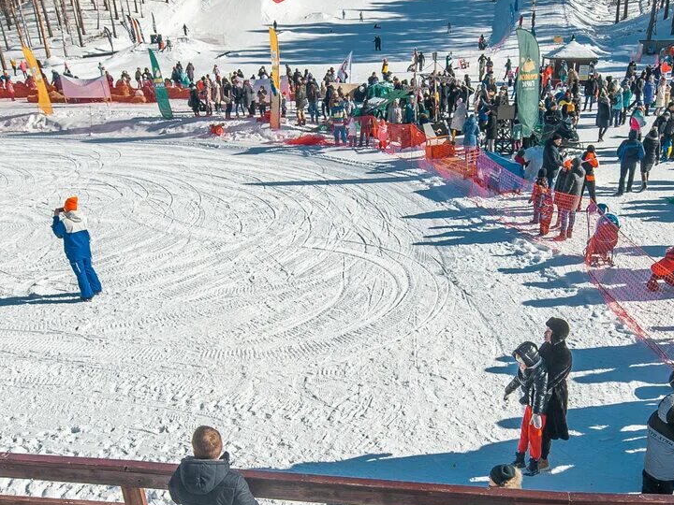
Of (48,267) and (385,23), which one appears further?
(385,23)

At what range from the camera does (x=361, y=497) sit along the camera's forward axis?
3375 mm

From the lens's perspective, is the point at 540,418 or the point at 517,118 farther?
the point at 517,118

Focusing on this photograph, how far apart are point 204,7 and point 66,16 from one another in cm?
1144

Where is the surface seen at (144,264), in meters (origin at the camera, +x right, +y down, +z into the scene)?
(-3.47, 0.30, 12.32)

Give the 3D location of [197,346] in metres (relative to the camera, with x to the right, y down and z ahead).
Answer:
(-1.90, 1.37, 9.11)

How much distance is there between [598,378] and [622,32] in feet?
171

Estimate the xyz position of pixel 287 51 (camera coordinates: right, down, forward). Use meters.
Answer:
(-3.15, -14.10, 49.07)

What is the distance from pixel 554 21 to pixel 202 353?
52.3 m

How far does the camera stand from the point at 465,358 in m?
8.22

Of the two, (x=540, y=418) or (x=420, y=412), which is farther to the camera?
(x=420, y=412)

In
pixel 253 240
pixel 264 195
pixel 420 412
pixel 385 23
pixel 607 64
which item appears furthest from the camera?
pixel 385 23

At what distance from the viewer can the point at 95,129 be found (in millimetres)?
25731

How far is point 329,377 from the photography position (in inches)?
316

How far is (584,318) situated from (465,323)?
68.1 inches

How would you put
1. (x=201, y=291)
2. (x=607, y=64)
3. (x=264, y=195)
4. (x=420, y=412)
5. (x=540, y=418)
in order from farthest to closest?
(x=607, y=64)
(x=264, y=195)
(x=201, y=291)
(x=420, y=412)
(x=540, y=418)

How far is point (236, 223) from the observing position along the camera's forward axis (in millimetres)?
14238

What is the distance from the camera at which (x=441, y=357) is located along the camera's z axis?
8279 mm

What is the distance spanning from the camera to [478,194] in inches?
606

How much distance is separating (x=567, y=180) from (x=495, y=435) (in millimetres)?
6589

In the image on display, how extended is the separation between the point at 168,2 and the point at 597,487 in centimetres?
6535

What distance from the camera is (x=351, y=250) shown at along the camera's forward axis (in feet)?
40.4

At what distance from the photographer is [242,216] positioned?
14713mm
